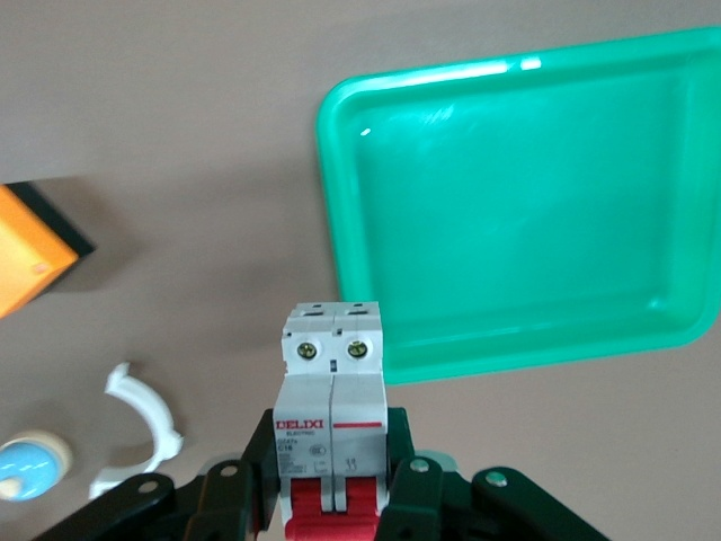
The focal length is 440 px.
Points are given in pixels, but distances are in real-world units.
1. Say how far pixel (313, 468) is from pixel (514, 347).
About 309 millimeters.
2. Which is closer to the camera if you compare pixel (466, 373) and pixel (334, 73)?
That would be pixel (334, 73).
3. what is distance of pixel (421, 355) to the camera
Somewhere near 410 millimeters.
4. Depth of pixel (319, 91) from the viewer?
That's 350 millimeters.
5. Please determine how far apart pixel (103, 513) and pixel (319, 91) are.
The distance is about 322 millimeters.
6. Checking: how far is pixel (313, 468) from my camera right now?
139 millimeters.
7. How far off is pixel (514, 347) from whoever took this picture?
I'd estimate 405 millimeters.
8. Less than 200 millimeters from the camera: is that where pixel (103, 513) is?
yes
